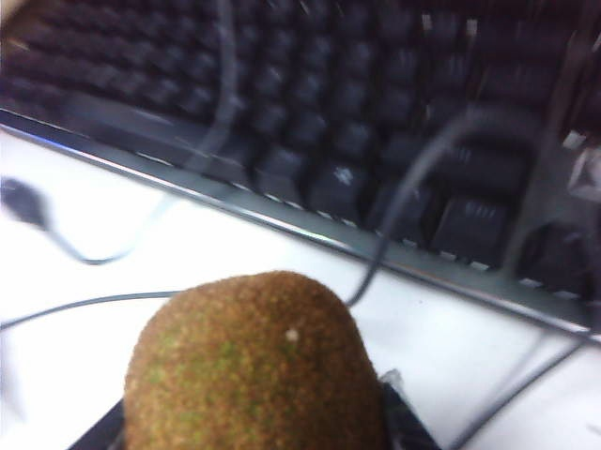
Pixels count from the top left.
Q1. Checking: how far is the spot at (103,51) from my camera right now in millimeters?
A1. About 220 mm.

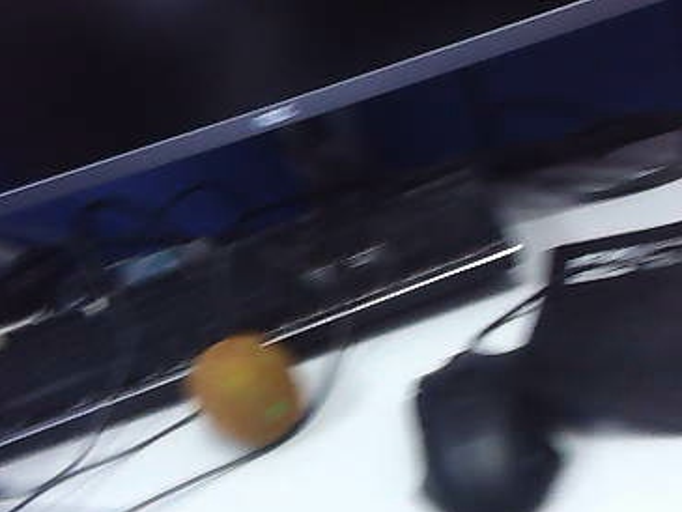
Q2. Checking: how far is the spot at (208,118) from my camera right now in millimeters?
A2. About 579 mm.

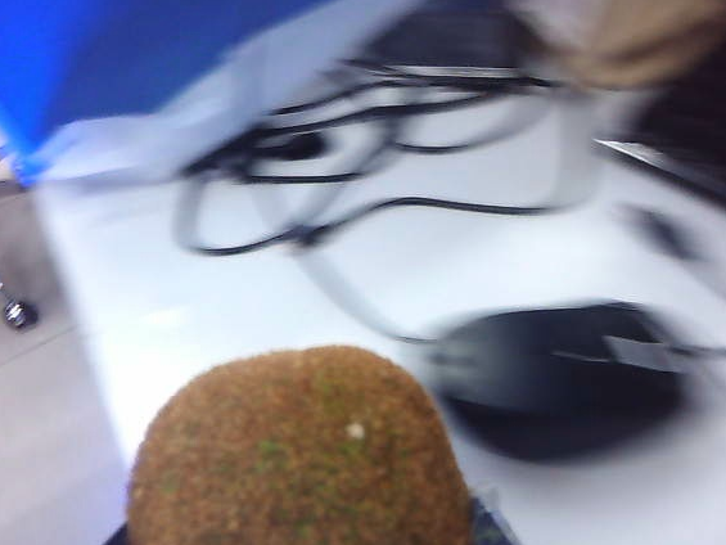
Q3. Checking: how far is the spot at (559,32) from my camera right now in millimeters?
A3. About 372 mm.

